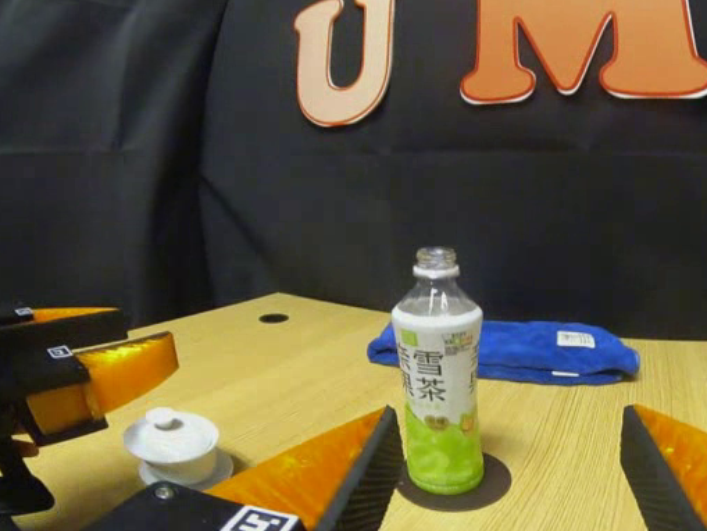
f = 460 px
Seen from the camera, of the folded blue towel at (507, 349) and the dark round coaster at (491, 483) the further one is the folded blue towel.
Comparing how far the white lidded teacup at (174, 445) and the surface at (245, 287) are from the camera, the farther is the surface at (245, 287).
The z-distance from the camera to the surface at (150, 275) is 0.939 m.
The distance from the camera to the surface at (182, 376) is 0.535 m.
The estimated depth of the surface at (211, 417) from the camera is 0.430 m.
